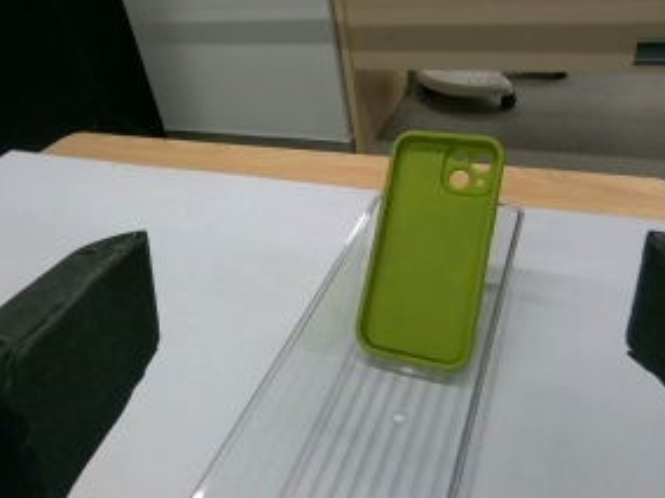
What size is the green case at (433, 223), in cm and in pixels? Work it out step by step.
True size ≈ 15.2 cm
Endpoints: (410, 360), (449, 135)
Size in pixels = sqrt((449 - 410)^2 + (360 - 135)^2) = 228 px
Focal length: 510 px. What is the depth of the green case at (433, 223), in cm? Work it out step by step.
Distance = focal length * true size / size in pixels = 510 * 15.2 / 228 = 34.0 cm
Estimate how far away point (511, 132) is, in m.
1.809
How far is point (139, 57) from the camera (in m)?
1.559
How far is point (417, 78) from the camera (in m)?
2.021
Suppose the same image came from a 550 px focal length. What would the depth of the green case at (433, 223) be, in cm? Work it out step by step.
Distance = focal length * true size / size in pixels = 550 * 15.2 / 228 = 36.7 cm
